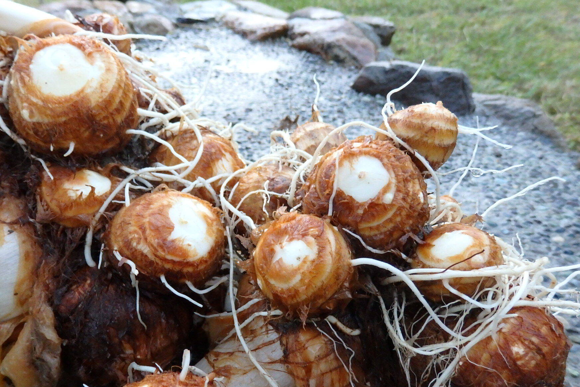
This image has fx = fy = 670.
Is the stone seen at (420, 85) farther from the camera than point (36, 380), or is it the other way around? Looks like the stone seen at (420, 85).
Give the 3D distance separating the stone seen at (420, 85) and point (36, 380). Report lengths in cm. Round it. Looks like 112cm.
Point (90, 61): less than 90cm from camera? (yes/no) yes
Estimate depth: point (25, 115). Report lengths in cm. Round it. Roughly 55cm.
